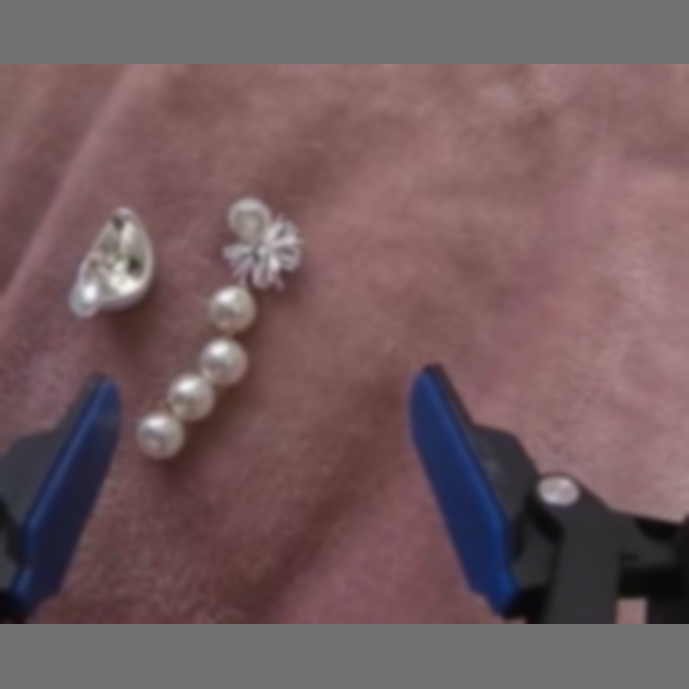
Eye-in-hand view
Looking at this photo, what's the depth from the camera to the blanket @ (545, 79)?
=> 0.151m.
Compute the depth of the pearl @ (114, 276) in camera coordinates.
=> 0.133m.
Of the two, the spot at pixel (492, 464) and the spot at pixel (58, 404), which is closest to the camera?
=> The spot at pixel (492, 464).
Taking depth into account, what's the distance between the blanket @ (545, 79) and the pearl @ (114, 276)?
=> 0.136m.
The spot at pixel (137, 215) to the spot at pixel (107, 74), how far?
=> 0.050m.
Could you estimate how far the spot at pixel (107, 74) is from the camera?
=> 0.146m.
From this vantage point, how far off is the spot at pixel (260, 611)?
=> 0.131m.
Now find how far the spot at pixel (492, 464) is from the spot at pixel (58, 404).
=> 0.106m.
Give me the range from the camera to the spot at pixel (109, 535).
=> 0.130m.
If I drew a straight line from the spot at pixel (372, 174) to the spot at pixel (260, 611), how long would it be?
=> 0.118m.
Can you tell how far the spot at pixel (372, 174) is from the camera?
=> 0.148m.
